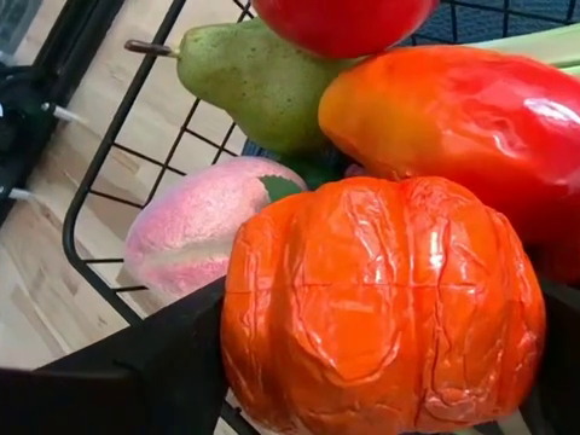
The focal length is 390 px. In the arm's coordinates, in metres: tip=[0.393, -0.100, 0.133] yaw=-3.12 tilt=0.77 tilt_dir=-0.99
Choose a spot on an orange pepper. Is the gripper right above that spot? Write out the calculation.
Orange pepper: at (381, 301)
Where the gripper would land: (383, 283)
Gap right in the image ≈ 0.013 m
Gap up in the image ≈ -0.006 m
Image right, in the arm's axes = (cos(yaw), sin(yaw)) = (cos(-3.12), sin(-3.12)) = (-1.000, -0.022)
Image up, in the arm's axes = (-sin(yaw), cos(yaw)) = (0.022, -1.000)
Move = gap right × image right + gap up × image up = 0.013 × (-1.000, -0.022) + (-0.006) × (0.022, -1.000) = (-0.013, 0.006) m
Goal = tip + move = (0.393, -0.100) + (-0.013, 0.006) = (0.380, -0.094) m
Length of the move = √((-0.013)² + 0.006²) = 0.014 m
Lined up (within 0.02 m)? 0.014 < 0.02, so yes
